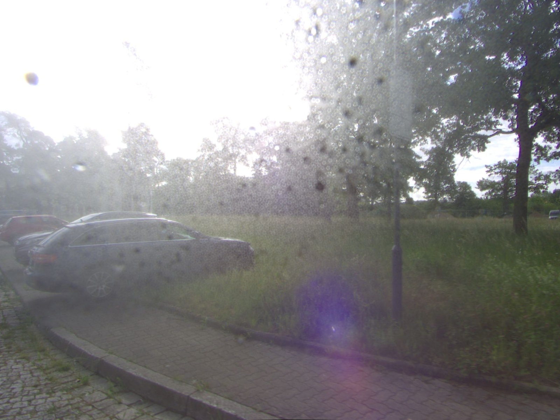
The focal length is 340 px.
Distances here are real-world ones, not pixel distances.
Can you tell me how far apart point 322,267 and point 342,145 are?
26.0 metres

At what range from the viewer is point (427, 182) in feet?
62.0

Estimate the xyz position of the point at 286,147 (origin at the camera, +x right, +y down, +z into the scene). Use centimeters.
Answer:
(126, -1106, 6368)

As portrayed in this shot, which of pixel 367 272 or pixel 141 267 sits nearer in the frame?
pixel 367 272

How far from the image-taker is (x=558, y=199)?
3757 centimetres

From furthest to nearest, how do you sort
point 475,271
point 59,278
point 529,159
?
point 529,159 > point 59,278 > point 475,271

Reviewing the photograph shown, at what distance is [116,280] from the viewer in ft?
20.8

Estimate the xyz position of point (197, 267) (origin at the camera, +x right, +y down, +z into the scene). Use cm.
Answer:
(-175, 117, 733)

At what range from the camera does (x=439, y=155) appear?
18401mm

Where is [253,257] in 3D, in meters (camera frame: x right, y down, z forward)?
(-0.65, 1.12, 8.44)

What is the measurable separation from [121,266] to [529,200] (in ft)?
59.6

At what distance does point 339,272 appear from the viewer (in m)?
5.49

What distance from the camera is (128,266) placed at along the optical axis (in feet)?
21.3

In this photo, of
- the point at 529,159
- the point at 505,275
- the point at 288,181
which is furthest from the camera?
the point at 288,181

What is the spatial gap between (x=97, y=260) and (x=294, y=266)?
141 inches

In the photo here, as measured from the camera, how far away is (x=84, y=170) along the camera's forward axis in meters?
57.1

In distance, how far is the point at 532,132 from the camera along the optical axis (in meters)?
16.2

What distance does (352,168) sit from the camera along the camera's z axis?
102ft

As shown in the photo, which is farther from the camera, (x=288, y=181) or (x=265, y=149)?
(x=265, y=149)

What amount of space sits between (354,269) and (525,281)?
7.47 feet

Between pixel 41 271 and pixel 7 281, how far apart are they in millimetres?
3390

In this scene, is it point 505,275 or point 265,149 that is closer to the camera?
point 505,275

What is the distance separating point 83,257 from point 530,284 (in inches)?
272
